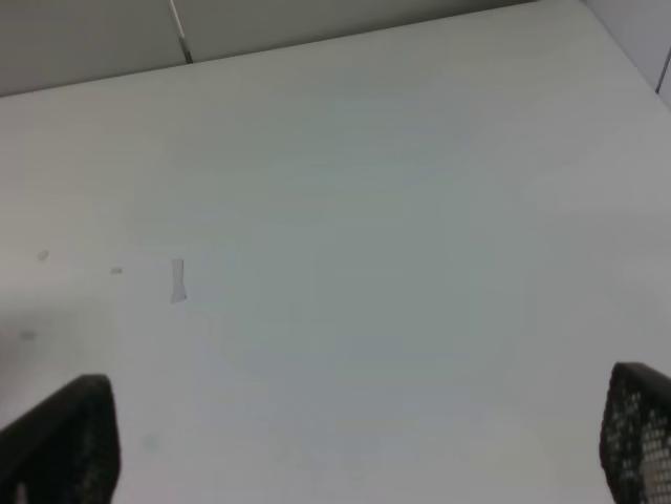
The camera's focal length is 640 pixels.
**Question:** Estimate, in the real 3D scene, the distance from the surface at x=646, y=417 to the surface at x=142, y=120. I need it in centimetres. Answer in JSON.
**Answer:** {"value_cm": 56.8}

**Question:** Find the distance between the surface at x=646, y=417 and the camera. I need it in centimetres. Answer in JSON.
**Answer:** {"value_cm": 9.7}

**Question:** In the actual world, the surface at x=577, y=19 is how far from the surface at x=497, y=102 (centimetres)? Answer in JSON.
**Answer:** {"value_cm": 15.6}

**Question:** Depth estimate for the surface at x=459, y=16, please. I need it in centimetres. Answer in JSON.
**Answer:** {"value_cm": 66.6}

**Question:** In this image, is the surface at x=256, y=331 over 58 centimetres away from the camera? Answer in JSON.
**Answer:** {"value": false}

